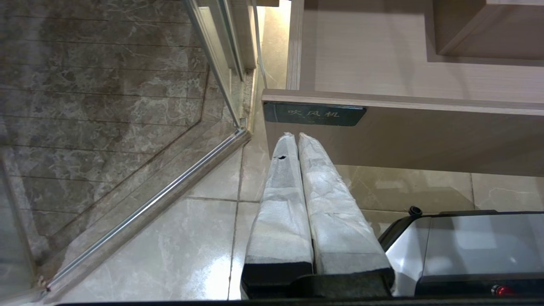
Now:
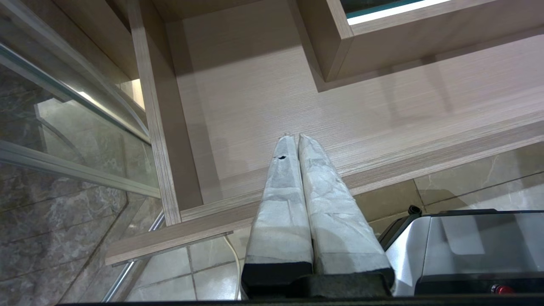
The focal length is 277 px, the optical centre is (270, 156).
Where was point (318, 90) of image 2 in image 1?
[428, 59]
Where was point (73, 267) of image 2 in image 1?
[139, 159]
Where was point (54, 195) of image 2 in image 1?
[140, 93]
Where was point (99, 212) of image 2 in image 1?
[174, 120]
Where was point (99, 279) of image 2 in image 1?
[159, 176]
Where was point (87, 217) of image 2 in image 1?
[163, 121]
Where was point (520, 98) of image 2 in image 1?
out of view
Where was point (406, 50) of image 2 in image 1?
[531, 44]
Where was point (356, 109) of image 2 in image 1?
[457, 88]
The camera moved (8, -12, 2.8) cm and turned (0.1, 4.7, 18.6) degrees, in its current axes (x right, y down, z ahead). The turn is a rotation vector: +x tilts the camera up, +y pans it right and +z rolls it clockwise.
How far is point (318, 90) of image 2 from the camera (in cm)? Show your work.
Match in image 1: (428, 59)
Lens distortion: small
Without the rotation = (428, 59) rotated by (-0.1, -4.7, -18.6) degrees = (363, 23)
Disparity in y = 23 − 90 = -67 px
Pixels from centre = 23 − 156 = -133 px
Depth = (focal length × move down − pixels from centre × move ahead) / disparity = (277 × (-12) − (-133) × 2.8) / (-67) = (-3324 − (-372.4)) / (-67) = -2951.6 / (-67) = 44.1 cm
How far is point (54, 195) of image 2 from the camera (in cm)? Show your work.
Match in image 1: (140, 93)
Lens distortion: small
Without the rotation = (140, 93) rotated by (-0.1, -4.7, -18.6) degrees = (97, 141)
Disparity in y = 141 − 195 = -54 px
Pixels from centre = 141 − 156 = -15 px
Depth = (focal length × move down − pixels from centre × move ahead) / disparity = (277 × (-12) − (-15) × 2.8) / (-54) = (-3324 − (-42)) / (-54) = -3282 / (-54) = 60.8 cm
